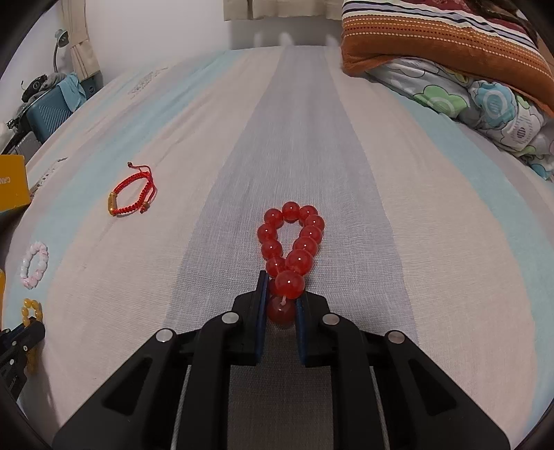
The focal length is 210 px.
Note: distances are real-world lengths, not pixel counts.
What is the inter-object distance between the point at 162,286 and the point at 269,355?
0.261 ft

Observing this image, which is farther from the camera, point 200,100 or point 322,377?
point 200,100

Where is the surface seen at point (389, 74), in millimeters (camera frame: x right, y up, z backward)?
(275, 392, -398)

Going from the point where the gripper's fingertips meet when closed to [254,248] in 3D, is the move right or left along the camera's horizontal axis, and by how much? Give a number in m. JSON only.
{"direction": "left", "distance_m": 0.020}

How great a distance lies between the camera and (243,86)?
1.260 ft

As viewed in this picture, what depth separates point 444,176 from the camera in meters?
0.19

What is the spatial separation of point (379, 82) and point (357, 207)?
1.686 ft

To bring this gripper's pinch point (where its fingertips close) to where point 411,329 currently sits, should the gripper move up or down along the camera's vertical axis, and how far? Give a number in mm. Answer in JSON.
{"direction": "down", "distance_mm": 25}

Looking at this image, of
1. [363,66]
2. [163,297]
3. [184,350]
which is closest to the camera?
[184,350]

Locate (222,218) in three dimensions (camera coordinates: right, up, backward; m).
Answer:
(-0.045, 0.005, -0.153)

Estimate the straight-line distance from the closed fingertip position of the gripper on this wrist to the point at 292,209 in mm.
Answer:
53

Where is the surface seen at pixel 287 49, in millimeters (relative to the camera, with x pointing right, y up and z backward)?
(16, 666, -601)

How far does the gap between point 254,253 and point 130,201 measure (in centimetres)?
14.1

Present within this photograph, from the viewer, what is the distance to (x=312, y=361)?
61mm

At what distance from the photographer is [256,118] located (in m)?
0.27

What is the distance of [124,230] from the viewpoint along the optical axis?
14.6 cm

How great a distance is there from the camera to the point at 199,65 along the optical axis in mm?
564

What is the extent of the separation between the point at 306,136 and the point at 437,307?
21.6cm

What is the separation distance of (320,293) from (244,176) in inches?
4.74

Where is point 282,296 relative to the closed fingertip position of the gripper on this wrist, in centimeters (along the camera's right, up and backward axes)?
(-0.2, 0.1, 2.6)

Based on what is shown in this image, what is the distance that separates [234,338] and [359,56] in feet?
2.05

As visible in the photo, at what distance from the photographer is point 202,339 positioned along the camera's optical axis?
2.38 inches

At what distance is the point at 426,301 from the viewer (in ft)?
0.35

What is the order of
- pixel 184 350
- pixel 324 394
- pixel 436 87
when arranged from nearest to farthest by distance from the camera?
pixel 184 350 → pixel 324 394 → pixel 436 87

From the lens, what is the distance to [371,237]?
0.14m

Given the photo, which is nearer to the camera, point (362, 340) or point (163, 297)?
point (362, 340)

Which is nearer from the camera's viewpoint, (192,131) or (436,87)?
(192,131)
